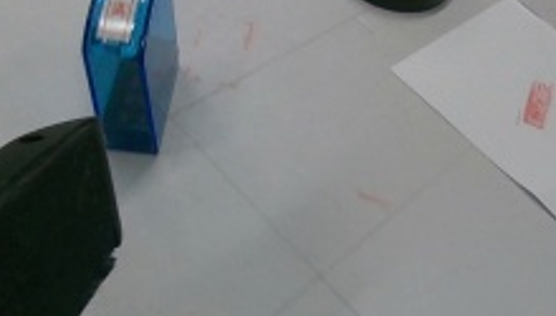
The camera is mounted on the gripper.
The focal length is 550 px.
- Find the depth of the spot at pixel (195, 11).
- 11 inches
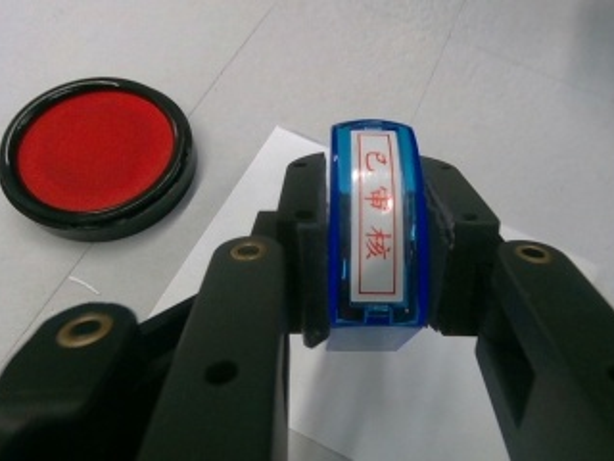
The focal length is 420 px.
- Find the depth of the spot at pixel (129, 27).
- 8 inches
